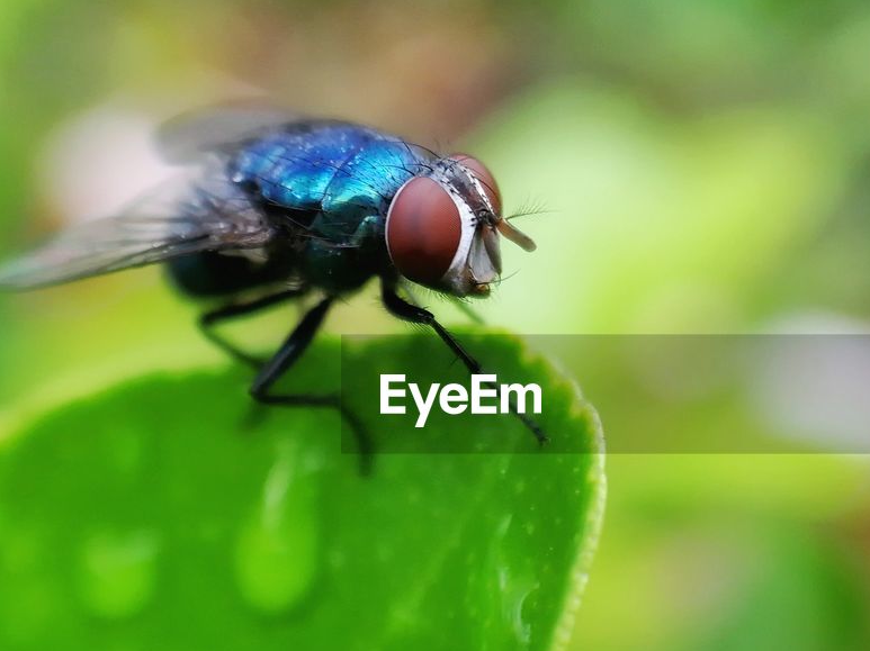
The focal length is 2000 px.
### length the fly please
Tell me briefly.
Best guess, 10 millimeters.

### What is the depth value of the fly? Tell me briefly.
Depth: 37 millimeters.

